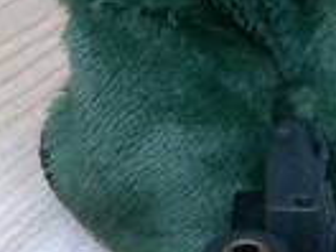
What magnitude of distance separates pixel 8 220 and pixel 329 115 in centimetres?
8.1

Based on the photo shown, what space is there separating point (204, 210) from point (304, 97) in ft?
0.09

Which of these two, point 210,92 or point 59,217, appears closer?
point 210,92

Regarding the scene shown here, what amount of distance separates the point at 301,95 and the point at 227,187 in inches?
0.84

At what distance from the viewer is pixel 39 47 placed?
0.15 meters

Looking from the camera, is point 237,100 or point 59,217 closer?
point 237,100

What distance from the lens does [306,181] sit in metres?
0.08

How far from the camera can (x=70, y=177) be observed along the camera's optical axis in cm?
10.1

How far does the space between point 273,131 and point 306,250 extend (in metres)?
0.03

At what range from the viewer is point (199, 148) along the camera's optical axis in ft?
0.30

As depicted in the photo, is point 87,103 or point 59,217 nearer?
point 87,103

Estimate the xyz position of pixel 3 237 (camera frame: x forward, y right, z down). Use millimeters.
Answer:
(136, -37, 26)

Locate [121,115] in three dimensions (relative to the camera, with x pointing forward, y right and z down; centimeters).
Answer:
(9.4, -0.7, -0.2)

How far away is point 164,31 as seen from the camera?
96 millimetres

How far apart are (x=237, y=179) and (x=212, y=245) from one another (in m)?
0.02

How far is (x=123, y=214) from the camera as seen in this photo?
9.6cm

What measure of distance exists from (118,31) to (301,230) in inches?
1.79

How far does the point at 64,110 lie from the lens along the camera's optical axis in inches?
4.15

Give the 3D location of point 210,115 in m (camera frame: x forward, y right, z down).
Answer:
(0.094, 0.007, -0.002)

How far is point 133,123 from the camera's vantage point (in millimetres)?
94

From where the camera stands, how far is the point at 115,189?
94 millimetres
